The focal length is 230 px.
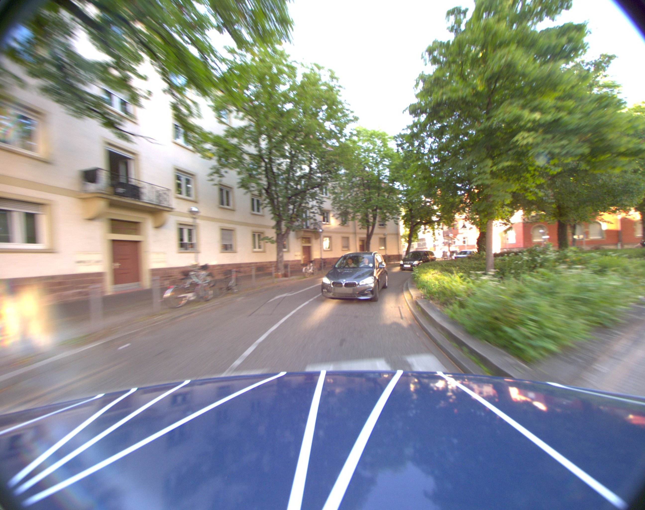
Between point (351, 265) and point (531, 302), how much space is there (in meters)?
5.72

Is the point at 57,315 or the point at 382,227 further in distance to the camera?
the point at 382,227

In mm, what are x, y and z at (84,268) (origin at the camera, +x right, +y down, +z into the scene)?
(-9047, 407, 8557)

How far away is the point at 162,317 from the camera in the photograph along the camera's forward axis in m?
6.45

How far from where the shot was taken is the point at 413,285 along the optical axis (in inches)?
360

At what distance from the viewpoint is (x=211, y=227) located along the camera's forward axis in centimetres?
1454

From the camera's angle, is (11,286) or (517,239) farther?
(517,239)

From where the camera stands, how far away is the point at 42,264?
24.6 feet

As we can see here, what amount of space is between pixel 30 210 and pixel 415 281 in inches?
530

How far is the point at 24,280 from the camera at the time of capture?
7068 mm

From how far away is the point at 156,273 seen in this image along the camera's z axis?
11.2m

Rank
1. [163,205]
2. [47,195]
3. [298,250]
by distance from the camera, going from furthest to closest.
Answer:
[298,250]
[163,205]
[47,195]

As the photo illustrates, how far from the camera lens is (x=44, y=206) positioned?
24.8 feet

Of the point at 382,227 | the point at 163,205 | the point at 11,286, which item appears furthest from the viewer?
the point at 382,227

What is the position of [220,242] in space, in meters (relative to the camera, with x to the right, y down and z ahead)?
(-6.88, -1.01, 15.08)

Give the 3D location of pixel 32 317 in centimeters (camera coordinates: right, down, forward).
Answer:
(-839, 172, 652)

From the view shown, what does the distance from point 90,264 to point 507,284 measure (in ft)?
48.6

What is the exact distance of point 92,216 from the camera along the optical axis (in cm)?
844

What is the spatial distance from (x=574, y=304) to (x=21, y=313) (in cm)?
1372

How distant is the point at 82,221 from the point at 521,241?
1899 inches

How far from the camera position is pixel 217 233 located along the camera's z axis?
14.9 meters

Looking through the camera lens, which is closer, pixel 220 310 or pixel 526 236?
pixel 220 310

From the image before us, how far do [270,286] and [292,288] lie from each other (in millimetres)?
1196
